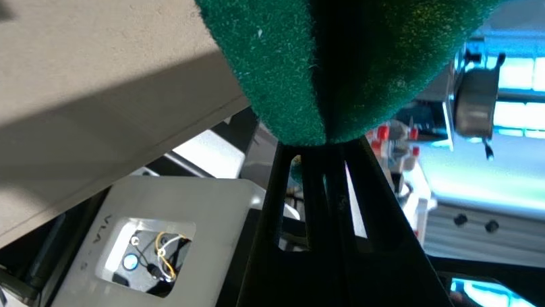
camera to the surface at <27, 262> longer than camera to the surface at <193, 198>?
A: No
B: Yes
B
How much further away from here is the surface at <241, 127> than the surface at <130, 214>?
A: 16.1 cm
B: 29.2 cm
A
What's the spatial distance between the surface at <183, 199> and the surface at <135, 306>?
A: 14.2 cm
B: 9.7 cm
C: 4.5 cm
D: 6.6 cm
B
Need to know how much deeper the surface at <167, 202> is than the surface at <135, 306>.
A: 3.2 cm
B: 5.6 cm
B
